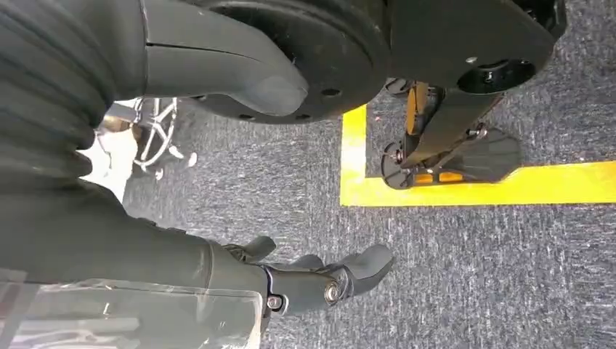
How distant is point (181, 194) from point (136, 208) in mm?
308

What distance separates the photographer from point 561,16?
0.18 m

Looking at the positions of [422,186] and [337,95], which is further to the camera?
[422,186]

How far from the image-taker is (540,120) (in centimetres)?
47.6

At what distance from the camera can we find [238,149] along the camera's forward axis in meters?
0.90

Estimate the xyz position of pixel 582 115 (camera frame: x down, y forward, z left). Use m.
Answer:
(-0.088, 0.447, -0.395)

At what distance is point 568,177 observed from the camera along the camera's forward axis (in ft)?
1.46

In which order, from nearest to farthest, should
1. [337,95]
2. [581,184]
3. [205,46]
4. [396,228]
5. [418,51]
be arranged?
[205,46] → [337,95] → [418,51] → [581,184] → [396,228]

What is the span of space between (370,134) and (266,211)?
1.082 ft

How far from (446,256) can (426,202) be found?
9.7 centimetres

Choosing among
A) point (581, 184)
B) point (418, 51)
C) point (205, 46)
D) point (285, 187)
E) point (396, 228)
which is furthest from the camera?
point (285, 187)

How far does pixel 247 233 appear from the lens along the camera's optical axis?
82.8 cm

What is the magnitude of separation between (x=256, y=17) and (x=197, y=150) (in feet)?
3.23

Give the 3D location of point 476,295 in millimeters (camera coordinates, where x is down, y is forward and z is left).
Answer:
(186, 490, -265)

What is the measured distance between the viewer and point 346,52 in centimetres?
11.5

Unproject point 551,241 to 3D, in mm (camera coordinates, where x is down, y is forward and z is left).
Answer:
(93, 446, -349)

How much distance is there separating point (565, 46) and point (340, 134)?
1.323ft

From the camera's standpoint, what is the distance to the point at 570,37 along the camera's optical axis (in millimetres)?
469

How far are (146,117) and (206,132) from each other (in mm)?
361

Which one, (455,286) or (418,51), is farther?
(455,286)

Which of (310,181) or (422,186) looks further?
(310,181)

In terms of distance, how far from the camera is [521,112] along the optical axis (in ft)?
1.61

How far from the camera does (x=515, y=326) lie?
1.491 ft
